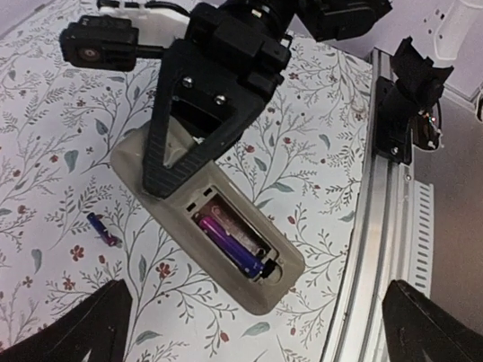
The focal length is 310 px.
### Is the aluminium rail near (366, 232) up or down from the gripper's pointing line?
Down.

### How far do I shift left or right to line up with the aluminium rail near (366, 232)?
5.4 inches right.

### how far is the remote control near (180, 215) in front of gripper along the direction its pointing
2.6 inches.

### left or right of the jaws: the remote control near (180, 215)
Left.

